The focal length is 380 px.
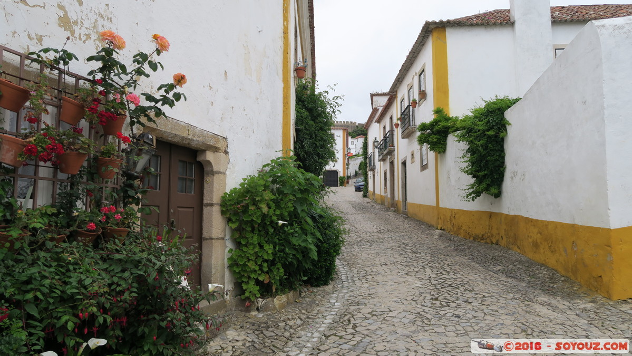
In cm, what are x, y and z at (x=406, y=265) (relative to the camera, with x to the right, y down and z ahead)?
(158, 152, 665)

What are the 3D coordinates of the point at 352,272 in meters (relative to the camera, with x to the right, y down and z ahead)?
(0.62, 1.59, 6.42)

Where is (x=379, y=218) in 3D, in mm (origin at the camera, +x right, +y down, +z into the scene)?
(2420, 1520, 14438)

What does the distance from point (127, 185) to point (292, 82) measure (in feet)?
18.6

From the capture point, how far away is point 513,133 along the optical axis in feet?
22.8

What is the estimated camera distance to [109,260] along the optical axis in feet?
7.55

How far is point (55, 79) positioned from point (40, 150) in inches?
22.7

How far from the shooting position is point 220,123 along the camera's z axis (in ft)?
14.0

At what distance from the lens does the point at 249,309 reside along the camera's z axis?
14.1 ft

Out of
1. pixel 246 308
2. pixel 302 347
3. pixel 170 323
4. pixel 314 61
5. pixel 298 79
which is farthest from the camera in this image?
pixel 314 61

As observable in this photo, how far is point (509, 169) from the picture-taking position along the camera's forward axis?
23.5 feet

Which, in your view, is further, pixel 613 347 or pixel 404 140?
pixel 404 140

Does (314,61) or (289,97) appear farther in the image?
(314,61)

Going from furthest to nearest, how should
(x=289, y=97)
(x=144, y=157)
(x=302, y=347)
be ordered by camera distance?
(x=289, y=97)
(x=302, y=347)
(x=144, y=157)

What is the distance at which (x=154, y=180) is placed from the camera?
3707 millimetres

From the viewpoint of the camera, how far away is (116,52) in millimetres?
2576

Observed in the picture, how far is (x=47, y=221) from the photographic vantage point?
2.13 meters

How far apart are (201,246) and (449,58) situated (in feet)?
30.2

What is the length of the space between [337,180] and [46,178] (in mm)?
35802

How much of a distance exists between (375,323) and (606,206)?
2.94 meters

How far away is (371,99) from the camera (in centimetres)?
2691

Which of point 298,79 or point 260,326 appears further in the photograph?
point 298,79

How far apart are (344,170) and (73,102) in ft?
122
